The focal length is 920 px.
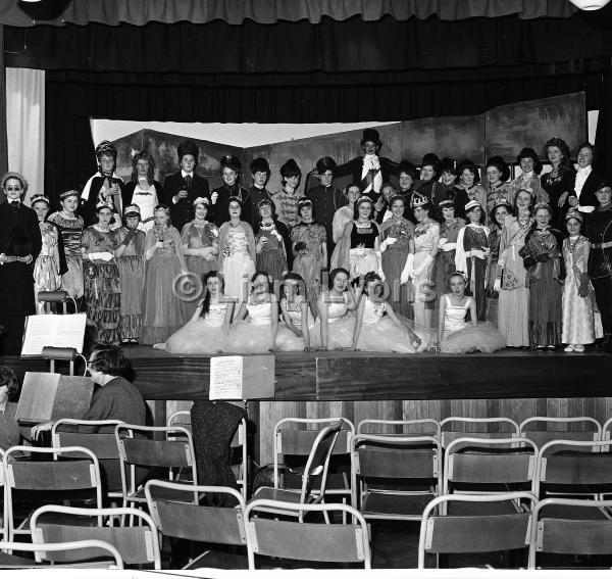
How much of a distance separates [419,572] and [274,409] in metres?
4.15

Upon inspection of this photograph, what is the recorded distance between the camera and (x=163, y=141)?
9352 millimetres

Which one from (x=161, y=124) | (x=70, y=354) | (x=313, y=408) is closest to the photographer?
(x=70, y=354)

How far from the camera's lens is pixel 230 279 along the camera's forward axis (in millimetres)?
7809

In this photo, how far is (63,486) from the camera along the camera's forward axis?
11.1ft

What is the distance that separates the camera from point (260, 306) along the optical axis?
6969 millimetres

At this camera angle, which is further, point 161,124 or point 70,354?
point 161,124

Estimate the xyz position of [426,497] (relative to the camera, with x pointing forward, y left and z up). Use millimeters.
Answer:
(3887, -512, -882)

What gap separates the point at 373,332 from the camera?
694 centimetres

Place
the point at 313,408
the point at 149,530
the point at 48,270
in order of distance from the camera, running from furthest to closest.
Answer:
the point at 48,270, the point at 313,408, the point at 149,530

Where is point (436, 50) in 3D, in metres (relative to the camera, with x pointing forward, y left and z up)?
(7.61, -1.08, 1.98)

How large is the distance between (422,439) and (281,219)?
534cm

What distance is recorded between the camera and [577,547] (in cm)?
265

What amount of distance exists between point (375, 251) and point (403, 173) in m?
1.04

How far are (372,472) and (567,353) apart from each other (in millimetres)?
3007

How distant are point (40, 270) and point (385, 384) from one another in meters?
2.98

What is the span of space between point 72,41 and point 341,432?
4.82 metres

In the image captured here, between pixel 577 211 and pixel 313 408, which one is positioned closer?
pixel 313 408

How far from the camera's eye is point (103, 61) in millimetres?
7770

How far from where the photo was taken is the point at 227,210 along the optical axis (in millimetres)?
8234

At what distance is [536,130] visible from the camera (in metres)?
8.75

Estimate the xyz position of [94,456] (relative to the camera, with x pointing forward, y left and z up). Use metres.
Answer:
(3.40, 0.78, -0.62)

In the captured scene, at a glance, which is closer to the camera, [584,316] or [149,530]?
[149,530]
